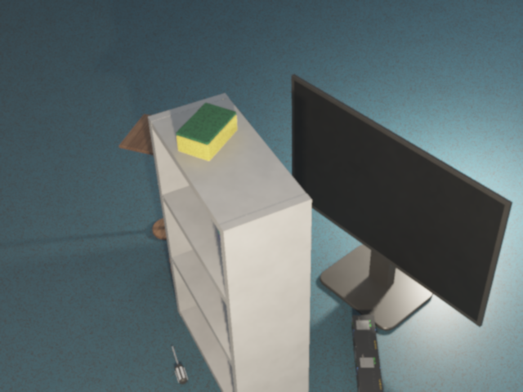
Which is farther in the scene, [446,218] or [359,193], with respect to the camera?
[359,193]

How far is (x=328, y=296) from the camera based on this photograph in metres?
1.815

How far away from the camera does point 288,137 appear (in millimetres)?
2247

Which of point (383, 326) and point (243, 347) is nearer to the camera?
point (243, 347)

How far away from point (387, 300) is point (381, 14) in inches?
50.31

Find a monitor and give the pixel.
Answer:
[395, 213]

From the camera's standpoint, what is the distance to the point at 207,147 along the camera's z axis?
1.314m

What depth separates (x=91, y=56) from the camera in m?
2.587

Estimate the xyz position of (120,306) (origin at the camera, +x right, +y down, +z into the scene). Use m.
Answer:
(-0.318, 0.250, 1.812)

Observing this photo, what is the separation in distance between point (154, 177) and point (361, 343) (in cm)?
76.7

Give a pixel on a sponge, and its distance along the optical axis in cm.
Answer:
(207,131), 132.9 cm

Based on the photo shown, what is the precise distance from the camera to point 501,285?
1825mm

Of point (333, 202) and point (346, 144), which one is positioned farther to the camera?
point (333, 202)

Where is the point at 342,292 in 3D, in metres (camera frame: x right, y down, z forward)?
(0.183, 0.218, 1.809)

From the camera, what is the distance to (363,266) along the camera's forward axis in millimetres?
1866

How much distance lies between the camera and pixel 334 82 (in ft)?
8.011

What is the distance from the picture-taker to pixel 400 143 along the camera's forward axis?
4.991 ft

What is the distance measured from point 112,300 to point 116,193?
0.369m

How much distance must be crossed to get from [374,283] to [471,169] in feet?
1.641
